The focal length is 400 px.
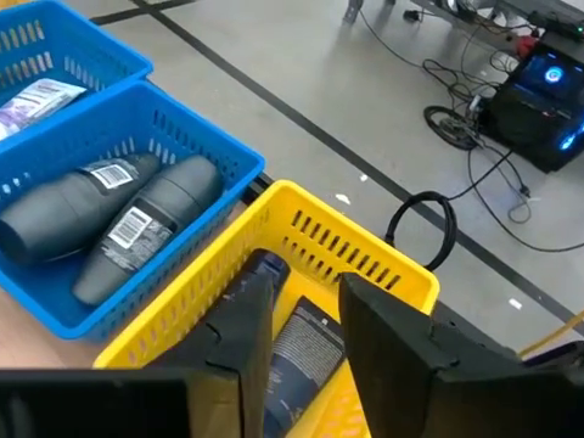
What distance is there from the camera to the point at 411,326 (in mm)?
73

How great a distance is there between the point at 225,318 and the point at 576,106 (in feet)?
7.429

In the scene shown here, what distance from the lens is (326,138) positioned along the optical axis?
173.0 cm

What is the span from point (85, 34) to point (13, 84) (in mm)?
72

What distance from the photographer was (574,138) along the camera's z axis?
75.53 inches

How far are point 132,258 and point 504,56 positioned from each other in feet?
9.381

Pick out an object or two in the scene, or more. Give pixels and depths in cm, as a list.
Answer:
- dark sachet (303,344): 22.6 cm
- blue bin (106,219): 23.0 cm

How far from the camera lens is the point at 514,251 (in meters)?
1.618

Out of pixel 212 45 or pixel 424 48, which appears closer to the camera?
pixel 212 45

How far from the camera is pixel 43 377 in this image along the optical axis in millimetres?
33

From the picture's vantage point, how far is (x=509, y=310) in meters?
1.420

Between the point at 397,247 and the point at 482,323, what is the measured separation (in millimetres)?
369

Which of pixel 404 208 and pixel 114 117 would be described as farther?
pixel 404 208

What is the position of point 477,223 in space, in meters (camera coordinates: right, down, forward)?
(0.755, 0.017, 1.660)

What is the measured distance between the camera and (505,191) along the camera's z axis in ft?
6.058

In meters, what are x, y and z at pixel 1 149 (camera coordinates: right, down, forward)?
(-0.158, -0.038, 0.203)

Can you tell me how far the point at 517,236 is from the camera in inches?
66.14
